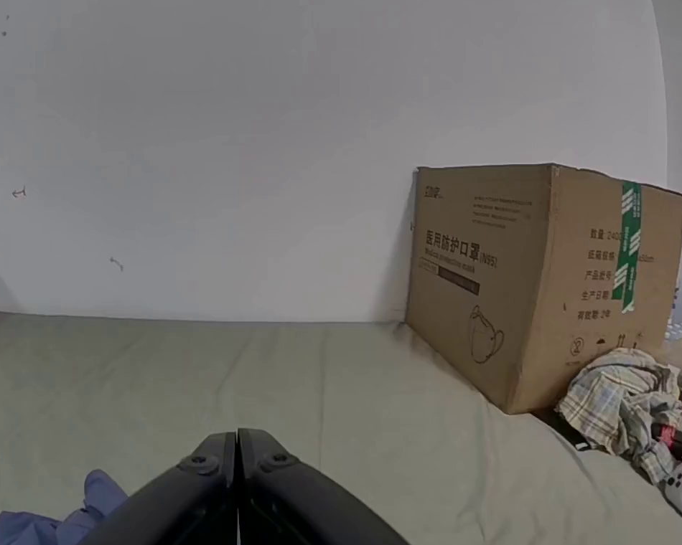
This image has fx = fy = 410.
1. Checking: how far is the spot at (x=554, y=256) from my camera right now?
28.9 inches.
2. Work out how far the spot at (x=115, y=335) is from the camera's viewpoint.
38.4 inches.
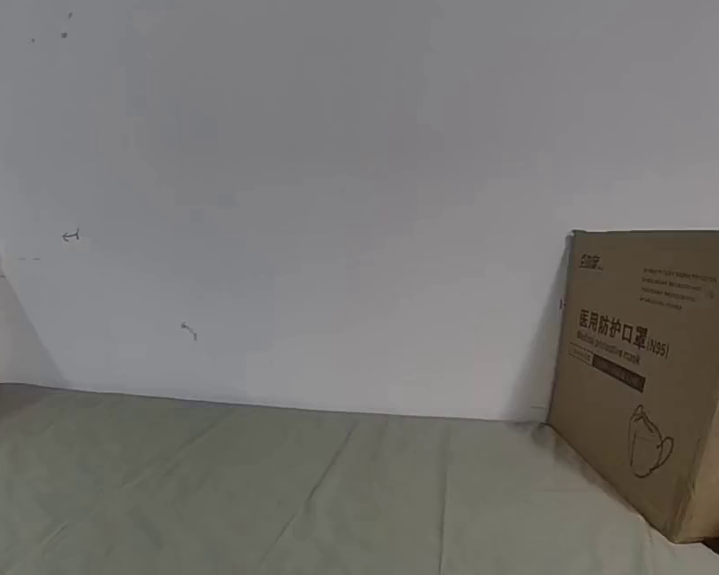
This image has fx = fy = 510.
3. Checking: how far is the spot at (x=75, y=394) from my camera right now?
44.5 inches.
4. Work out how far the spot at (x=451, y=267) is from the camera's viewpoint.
47.7 inches.
